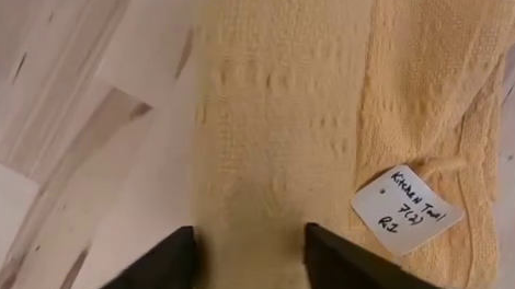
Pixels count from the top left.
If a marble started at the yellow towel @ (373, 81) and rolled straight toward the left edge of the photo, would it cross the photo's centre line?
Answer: Yes.
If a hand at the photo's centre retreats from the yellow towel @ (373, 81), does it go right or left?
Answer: Left.
